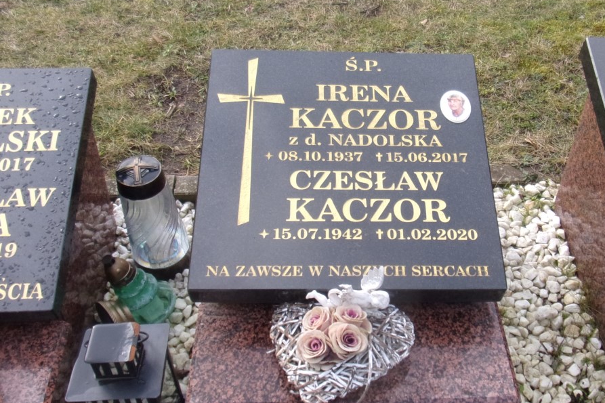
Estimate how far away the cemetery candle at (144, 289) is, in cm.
157.9
